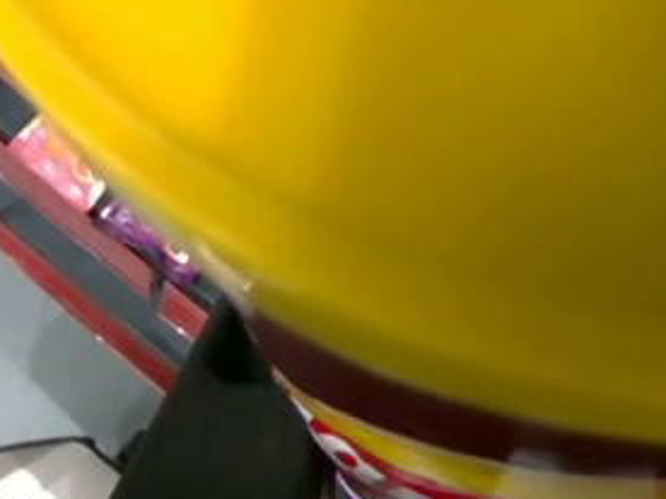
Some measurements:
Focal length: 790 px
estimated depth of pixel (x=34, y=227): 121 cm
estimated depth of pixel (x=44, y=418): 119 cm
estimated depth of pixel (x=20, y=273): 124 cm
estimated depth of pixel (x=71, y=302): 119 cm
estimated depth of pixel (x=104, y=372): 119 cm
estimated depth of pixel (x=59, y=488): 97 cm
